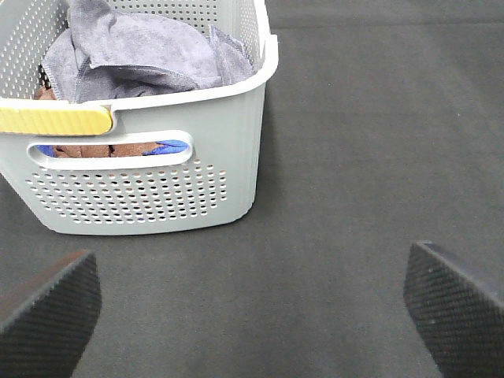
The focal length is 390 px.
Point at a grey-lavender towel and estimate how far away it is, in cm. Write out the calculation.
Position in the image: (134, 51)
Edges: (46, 54), (230, 36)
Size in pixels = √((230 − 46)² + (54 − 36)²) = 185 px
Actual size ≈ 22.4 cm
Depth = focal length × actual size ÷ size in pixels = 390 × 22.4 ÷ 185 = 47.2 cm
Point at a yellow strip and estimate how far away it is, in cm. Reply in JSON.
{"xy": [55, 119], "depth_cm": 25.9}
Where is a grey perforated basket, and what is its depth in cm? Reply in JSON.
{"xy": [157, 189], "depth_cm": 34.4}
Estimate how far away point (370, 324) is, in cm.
35.7
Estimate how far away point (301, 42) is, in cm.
66.0
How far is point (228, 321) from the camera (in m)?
0.36
